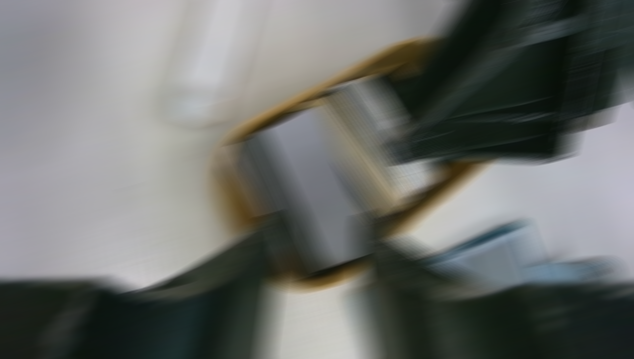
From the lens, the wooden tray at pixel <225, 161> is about 18 cm away.
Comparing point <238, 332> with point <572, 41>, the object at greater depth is point <572, 41>.
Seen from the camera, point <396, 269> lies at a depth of 8 cm.
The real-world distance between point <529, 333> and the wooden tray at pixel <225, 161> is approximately 16 cm.
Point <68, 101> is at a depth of 19 cm.
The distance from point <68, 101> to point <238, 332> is 19 cm.
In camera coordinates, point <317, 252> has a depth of 18 cm.
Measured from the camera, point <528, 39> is 13 cm away.
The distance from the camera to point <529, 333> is 3 cm.
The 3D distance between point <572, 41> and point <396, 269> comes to 12 cm.
